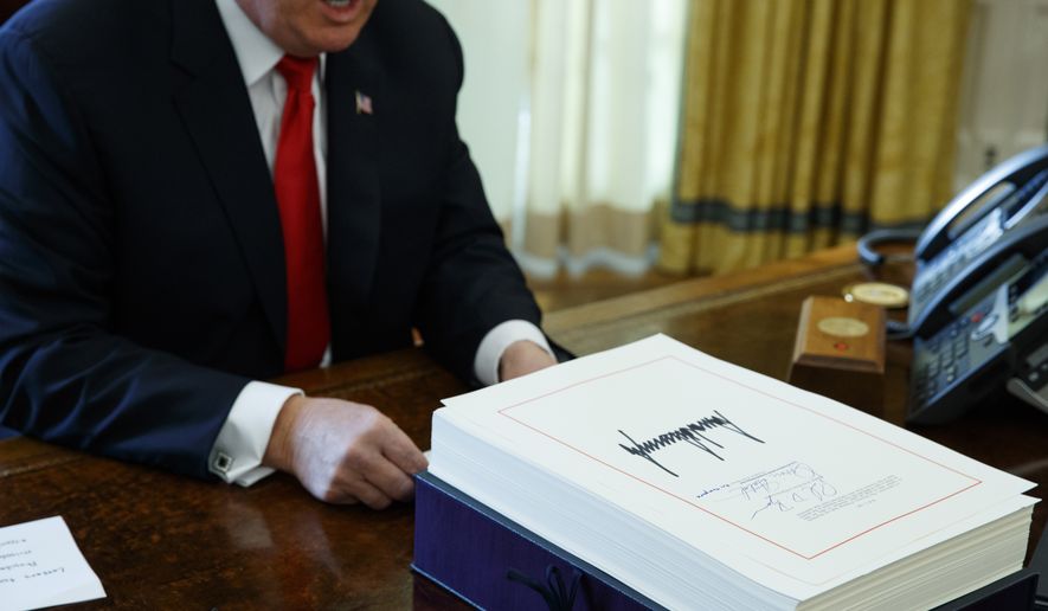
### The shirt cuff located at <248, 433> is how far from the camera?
1.48 m

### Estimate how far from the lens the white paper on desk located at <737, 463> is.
1.23 m

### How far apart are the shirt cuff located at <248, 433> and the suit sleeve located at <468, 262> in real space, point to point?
0.47 m

